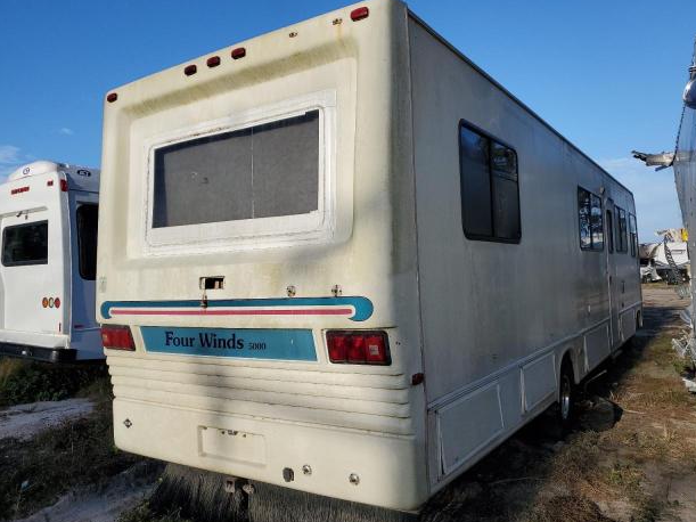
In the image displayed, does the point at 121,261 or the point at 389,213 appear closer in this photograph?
the point at 389,213

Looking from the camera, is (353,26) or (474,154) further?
(474,154)

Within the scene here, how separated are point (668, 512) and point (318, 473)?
2.51 meters

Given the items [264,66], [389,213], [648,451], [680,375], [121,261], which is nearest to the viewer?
[389,213]

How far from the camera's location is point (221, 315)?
305 cm

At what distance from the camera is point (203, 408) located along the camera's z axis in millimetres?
3200

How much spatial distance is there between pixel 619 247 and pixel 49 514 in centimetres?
789

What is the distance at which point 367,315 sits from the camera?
252cm

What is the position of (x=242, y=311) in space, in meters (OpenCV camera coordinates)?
(-0.57, 0.27, 2.96)

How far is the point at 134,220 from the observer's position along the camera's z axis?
143 inches

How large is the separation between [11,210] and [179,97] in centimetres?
532

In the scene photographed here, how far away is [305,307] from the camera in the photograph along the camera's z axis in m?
2.72

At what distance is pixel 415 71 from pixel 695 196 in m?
3.37

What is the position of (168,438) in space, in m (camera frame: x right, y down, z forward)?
(-1.10, 1.08, 3.35)

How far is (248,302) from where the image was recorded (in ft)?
9.60

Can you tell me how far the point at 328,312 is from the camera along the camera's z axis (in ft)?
8.68

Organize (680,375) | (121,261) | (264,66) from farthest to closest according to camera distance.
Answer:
(680,375) → (121,261) → (264,66)

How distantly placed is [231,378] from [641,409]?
5007 mm

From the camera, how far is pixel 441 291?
2.93 metres

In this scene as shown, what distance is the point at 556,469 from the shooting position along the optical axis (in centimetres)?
432

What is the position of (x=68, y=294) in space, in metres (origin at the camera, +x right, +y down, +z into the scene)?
(-3.38, 0.41, 6.65)

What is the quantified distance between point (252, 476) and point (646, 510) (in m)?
2.64

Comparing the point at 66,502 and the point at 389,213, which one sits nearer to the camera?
the point at 389,213
